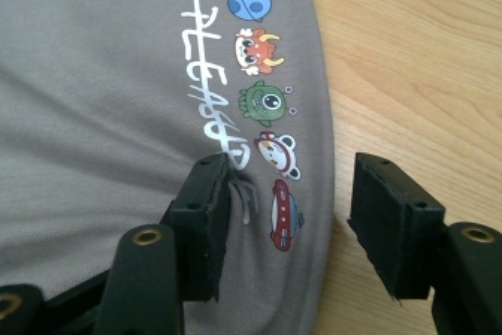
[INFO] the small printed cartoon badge at pixel (277, 147) end-to-end length: 0.016 m
[INFO] the small printed cartoon badge at pixel (277, 147) depth from viewpoint: 0.102 m
[INFO] estimated depth of the grey cloth: 0.104 m
[INFO] Euclidean distance the grey cloth at pixel (106, 84) to the small printed cartoon badge at pixel (277, 147): 0.059 m
